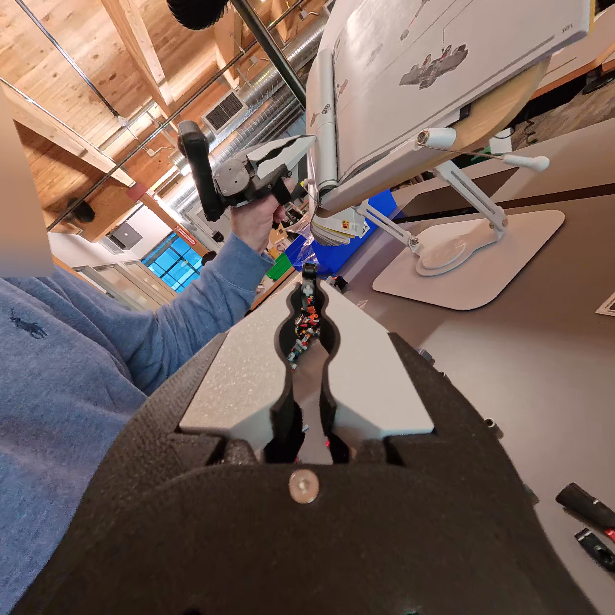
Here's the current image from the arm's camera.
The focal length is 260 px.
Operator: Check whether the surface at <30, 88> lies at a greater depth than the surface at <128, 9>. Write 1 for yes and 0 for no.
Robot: 1
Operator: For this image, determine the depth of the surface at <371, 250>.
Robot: approximately 2.0 feet
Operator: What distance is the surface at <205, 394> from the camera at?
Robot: approximately 0.2 feet
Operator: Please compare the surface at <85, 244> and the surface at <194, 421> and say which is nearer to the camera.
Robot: the surface at <194, 421>
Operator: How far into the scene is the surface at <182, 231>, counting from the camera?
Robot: approximately 16.1 feet
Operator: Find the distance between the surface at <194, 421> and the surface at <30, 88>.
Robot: approximately 13.4 feet
